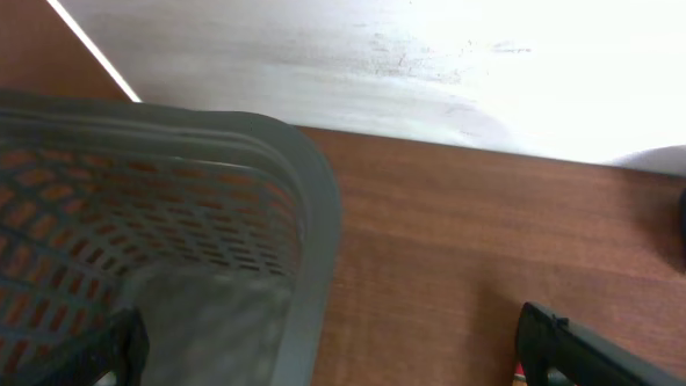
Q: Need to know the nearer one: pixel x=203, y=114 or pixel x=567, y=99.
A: pixel x=203, y=114
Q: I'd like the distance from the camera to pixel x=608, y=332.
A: about 16.5in
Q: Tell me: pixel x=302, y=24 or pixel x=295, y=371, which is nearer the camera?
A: pixel x=295, y=371
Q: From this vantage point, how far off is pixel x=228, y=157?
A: about 9.2in
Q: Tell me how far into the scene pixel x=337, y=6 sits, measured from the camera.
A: about 15.2in
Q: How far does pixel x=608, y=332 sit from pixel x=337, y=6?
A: about 18.1in
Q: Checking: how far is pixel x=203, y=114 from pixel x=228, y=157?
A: about 1.2in
